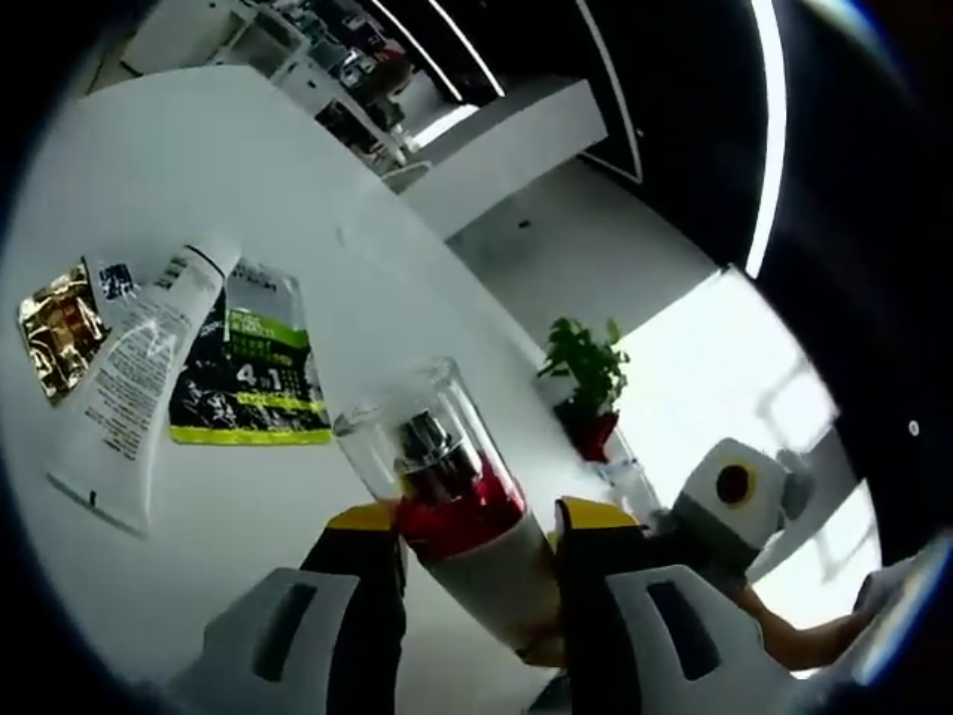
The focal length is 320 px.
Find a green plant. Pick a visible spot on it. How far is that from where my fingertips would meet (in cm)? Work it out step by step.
Where the fingertips would meet: at (477, 480), depth ≈ 12.4 cm
Green plant: at (574, 353), depth ≈ 104.3 cm
Ahead = object depth - fingertip depth = 104.3 - 12.4 = 91.9 cm
Right of the fingertips ≈ 31.0 cm
Down from the fingertips ≈ -6.6 cm
Distance = sqrt(ahead^2 + right^2 + down^2) = sqrt(91.9^2 + 31.0^2 + (-6.6)^2) = 97.2 cm
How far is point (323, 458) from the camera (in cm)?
18.5
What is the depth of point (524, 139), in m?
2.38
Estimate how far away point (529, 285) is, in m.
3.09
